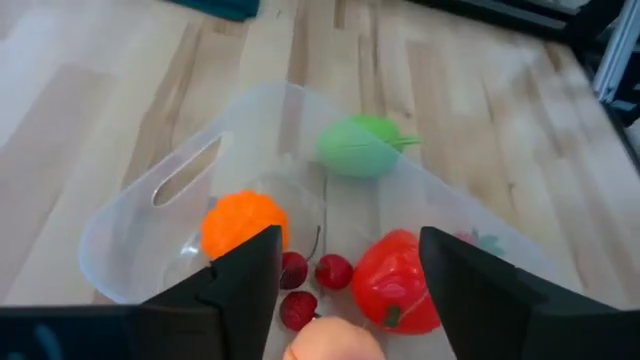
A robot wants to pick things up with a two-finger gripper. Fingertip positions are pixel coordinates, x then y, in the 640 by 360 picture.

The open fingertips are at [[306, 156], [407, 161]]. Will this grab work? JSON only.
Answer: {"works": true}

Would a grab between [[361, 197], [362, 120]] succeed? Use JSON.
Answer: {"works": true}

